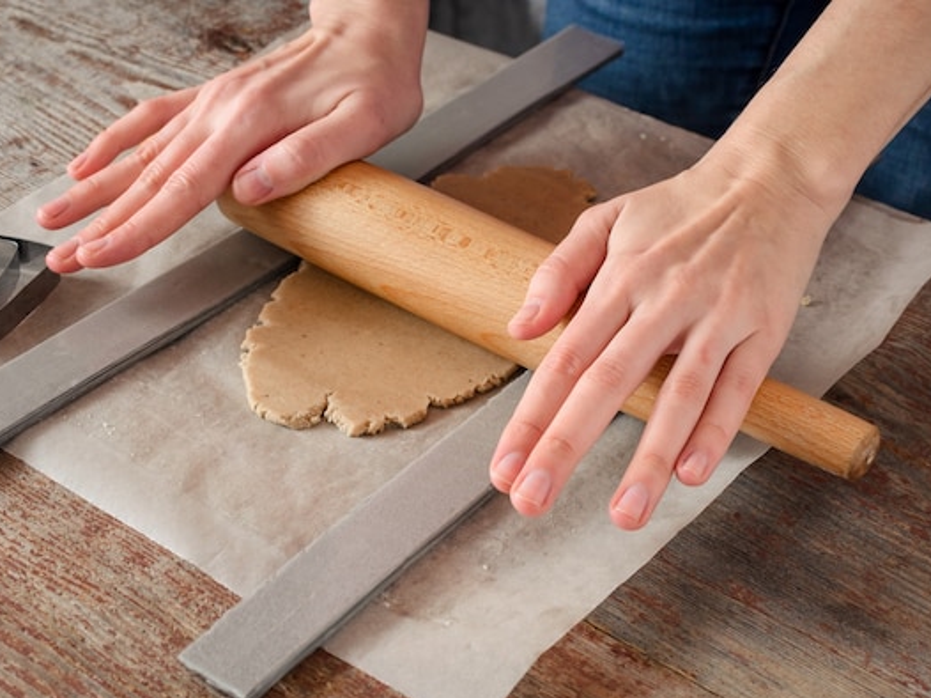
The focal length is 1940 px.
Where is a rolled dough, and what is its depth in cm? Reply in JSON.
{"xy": [386, 341], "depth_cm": 100.3}
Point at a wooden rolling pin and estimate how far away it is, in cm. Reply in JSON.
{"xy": [491, 289], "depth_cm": 96.0}
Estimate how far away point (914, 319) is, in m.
1.03
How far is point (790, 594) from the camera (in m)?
0.89
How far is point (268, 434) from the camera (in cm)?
95.2
